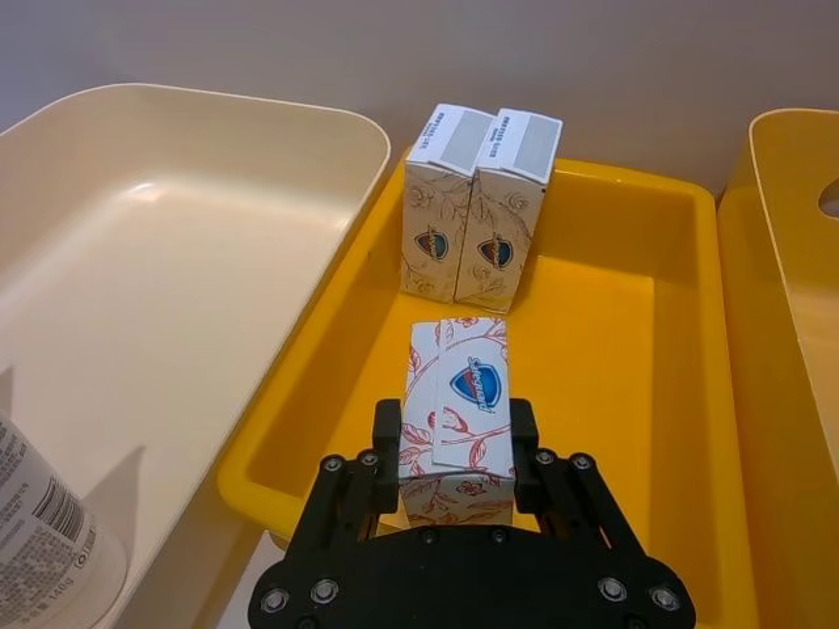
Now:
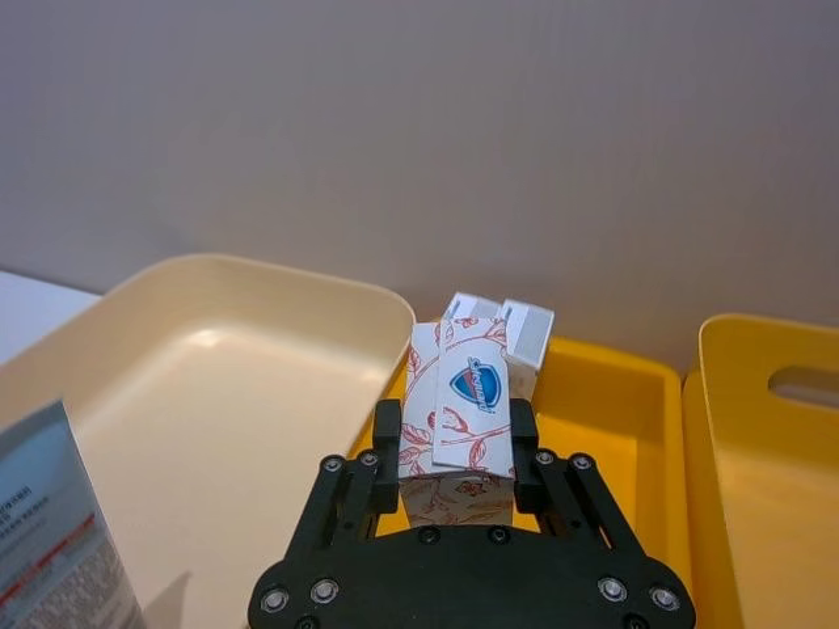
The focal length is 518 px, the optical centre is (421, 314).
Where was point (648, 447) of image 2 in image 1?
[668, 287]
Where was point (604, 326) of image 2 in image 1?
[622, 141]
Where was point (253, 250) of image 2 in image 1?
[183, 74]
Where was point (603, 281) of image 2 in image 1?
[625, 76]
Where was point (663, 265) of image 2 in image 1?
[707, 45]
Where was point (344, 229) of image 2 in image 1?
[291, 31]
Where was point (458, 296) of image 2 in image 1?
[440, 108]
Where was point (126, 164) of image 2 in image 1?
out of view
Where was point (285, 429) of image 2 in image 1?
[245, 288]
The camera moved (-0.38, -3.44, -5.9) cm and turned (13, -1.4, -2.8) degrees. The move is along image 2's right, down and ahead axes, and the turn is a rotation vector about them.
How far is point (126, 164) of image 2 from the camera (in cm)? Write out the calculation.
Match in image 1: out of view, so can't triangulate
Estimated depth ≈ 43.4 cm
